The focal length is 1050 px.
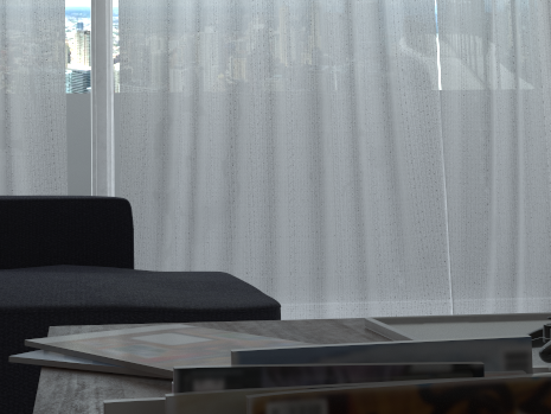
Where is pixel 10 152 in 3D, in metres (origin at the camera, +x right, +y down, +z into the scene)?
(-0.88, -0.18, 3.43)

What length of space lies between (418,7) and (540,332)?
8.74 feet

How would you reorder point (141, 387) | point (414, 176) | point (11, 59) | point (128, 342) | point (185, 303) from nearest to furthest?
point (141, 387)
point (128, 342)
point (185, 303)
point (11, 59)
point (414, 176)

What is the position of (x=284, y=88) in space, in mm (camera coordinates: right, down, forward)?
(34, -408, 3627)

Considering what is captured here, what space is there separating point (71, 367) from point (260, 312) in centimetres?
108

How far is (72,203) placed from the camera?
9.42ft

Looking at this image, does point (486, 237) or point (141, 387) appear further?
point (486, 237)

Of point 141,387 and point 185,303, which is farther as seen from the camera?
point 185,303

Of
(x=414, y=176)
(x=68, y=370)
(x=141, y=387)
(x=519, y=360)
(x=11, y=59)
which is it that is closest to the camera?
(x=519, y=360)

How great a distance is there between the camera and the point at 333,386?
0.75 m

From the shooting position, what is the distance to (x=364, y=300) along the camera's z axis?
363 centimetres

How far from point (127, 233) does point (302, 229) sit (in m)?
0.87

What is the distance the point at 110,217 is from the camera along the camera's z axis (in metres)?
2.89

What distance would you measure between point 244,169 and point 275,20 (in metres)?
0.52

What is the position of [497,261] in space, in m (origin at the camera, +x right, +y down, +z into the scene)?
(0.75, 0.18, 3.76)

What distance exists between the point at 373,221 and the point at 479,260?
1.23 feet

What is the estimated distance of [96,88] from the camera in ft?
11.8

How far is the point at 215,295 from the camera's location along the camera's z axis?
2.27 meters

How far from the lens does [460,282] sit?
12.2 ft

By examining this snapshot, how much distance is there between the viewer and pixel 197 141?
3523 mm

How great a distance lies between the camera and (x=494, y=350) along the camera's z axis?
79 centimetres

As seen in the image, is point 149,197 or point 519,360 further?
point 149,197

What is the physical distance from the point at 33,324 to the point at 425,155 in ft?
6.45
